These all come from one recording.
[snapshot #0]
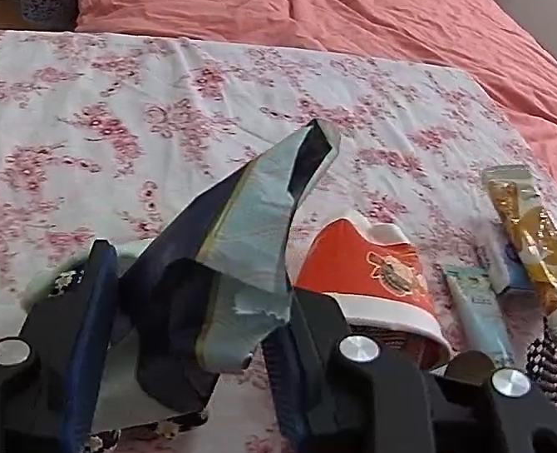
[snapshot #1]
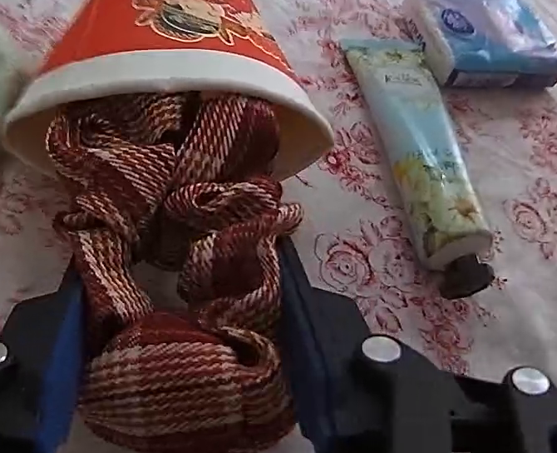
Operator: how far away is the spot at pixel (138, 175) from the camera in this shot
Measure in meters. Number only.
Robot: 0.106
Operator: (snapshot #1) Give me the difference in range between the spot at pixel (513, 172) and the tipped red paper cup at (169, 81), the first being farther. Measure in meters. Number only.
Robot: 0.077
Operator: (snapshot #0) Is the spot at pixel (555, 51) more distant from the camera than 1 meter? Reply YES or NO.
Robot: YES.
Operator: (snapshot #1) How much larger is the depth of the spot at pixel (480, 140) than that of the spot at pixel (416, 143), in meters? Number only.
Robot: 0.030
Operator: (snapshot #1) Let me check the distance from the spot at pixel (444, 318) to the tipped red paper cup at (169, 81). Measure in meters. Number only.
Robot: 0.109
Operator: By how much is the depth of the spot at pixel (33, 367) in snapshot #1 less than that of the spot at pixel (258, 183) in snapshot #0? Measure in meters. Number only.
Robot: 0.025
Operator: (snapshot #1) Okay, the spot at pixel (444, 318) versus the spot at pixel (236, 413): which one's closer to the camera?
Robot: spot at pixel (236, 413)
